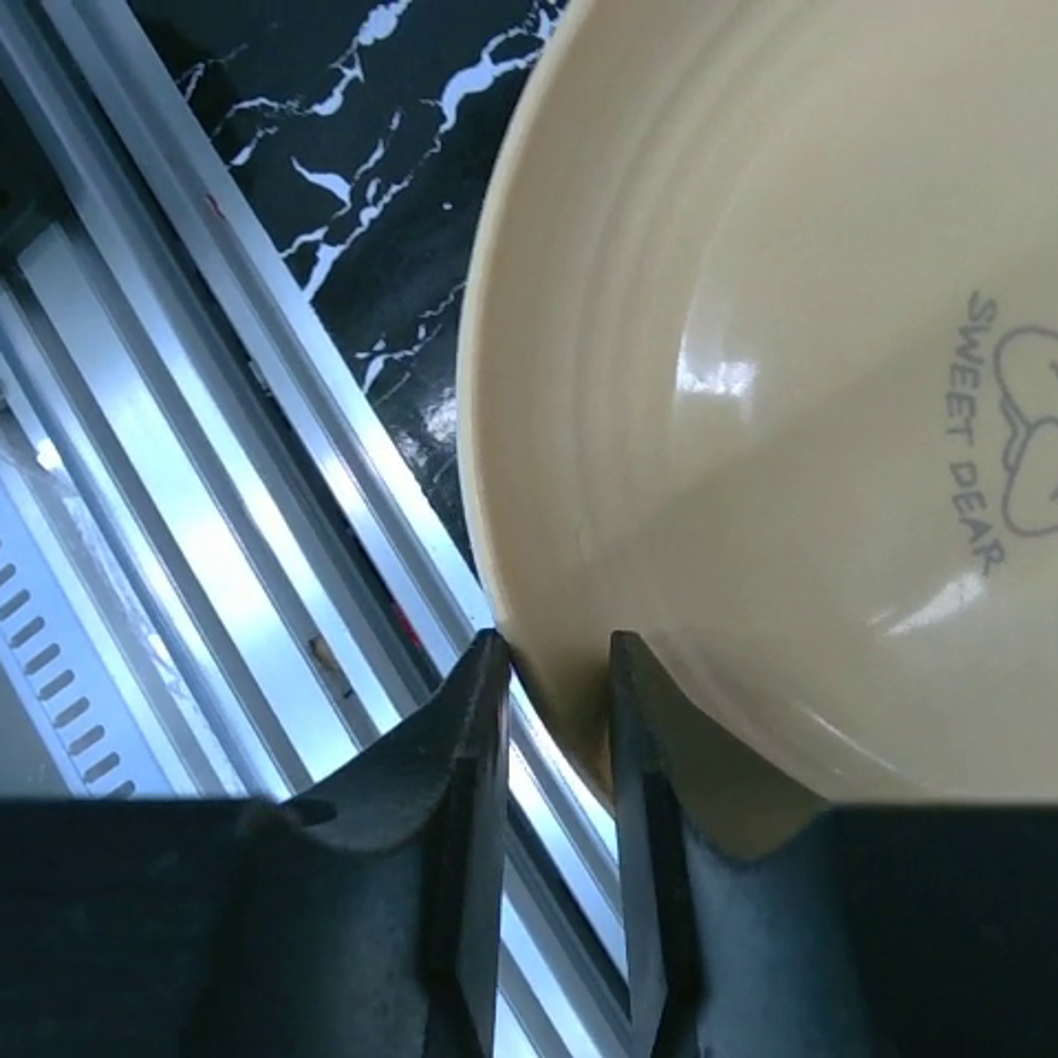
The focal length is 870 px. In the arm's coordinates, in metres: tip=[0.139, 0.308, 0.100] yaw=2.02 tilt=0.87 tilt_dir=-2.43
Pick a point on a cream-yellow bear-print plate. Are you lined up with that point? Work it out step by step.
Cream-yellow bear-print plate: at (862, 375)
Where the gripper would land if it went straight down: (560, 650)
Offset right in the picture ~ 0.049 m
Offset up in the picture ~ 0.047 m
Picture right, in the arm's axes = (cos(yaw), sin(yaw)) = (cos(2.02), sin(2.02)) = (-0.434, 0.901)
Picture up, in the arm's axes = (-sin(yaw), cos(yaw)) = (-0.901, -0.434)
Move = offset right * picture right + offset up * picture up = 0.049 * (-0.434, 0.901) + 0.047 * (-0.901, -0.434) = (-0.064, 0.024) m
New position = tip + move = (0.139, 0.308) + (-0.064, 0.024) = (0.075, 0.332) m
Length of the move = sqrt((-0.064)**2 + 0.024**2) = 0.068 m
Lined up (within 0.02 m)? 0.068 >= 0.02, so no
